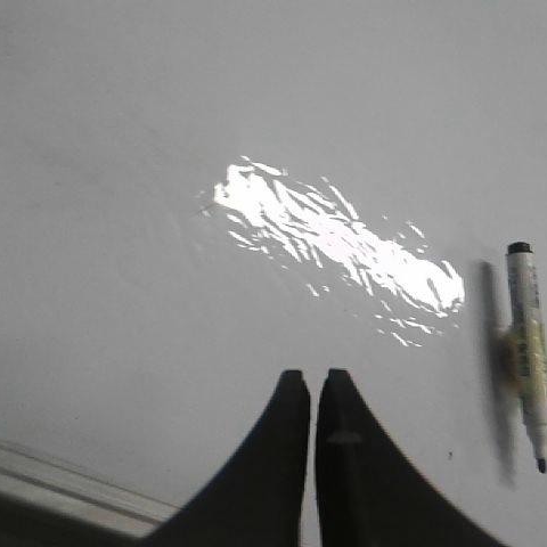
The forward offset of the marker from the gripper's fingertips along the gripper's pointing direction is 19 cm.
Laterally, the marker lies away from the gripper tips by 12 cm right.
